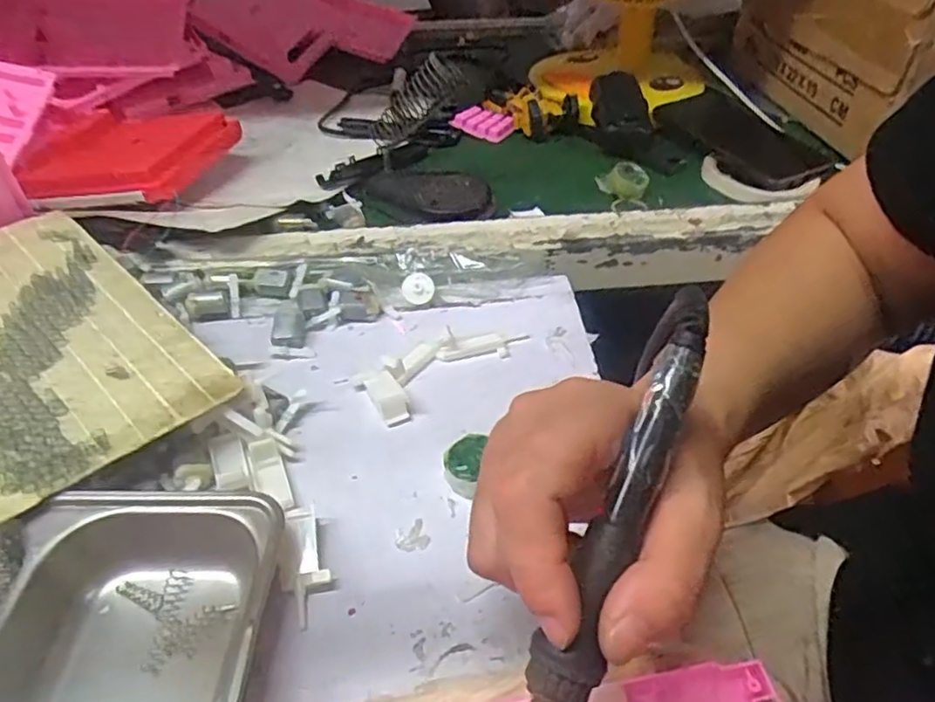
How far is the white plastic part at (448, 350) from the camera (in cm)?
43.1
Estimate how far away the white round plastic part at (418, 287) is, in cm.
48.5
